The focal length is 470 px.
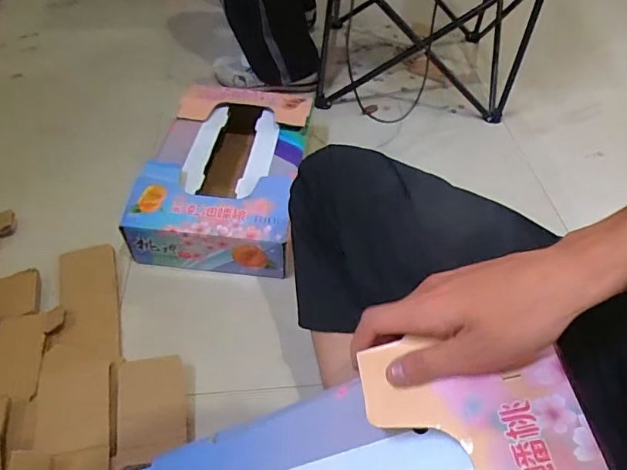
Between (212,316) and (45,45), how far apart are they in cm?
84.2

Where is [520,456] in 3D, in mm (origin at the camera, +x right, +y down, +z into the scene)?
(123, 131, 270)

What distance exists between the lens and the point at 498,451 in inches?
10.87

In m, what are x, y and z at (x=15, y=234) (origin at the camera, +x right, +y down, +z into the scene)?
(-0.492, -0.001, 0.801)

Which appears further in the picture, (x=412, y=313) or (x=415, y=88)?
(x=415, y=88)

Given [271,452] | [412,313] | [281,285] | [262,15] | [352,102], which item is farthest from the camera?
[352,102]

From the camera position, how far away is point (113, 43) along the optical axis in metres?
1.271

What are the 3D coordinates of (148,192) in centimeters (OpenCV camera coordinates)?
(-25.4, -6.6, 73.7)

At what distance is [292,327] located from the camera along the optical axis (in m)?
0.712

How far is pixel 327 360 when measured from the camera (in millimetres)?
551

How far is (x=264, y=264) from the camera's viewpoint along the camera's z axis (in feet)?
2.464

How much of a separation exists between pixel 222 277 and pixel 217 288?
0.062 feet

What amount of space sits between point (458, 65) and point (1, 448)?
1.322 meters

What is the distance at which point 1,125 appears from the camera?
1.156 m

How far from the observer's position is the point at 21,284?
722 millimetres

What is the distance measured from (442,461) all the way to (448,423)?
3.1 cm

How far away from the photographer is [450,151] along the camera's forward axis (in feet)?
3.566

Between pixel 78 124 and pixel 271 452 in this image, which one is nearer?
pixel 271 452

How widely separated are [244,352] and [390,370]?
0.416 meters

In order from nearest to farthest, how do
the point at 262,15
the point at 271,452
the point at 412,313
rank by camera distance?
the point at 412,313 < the point at 271,452 < the point at 262,15

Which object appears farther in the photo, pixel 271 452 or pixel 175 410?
pixel 175 410

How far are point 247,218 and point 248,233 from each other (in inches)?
1.08

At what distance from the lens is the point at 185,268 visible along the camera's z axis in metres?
0.770
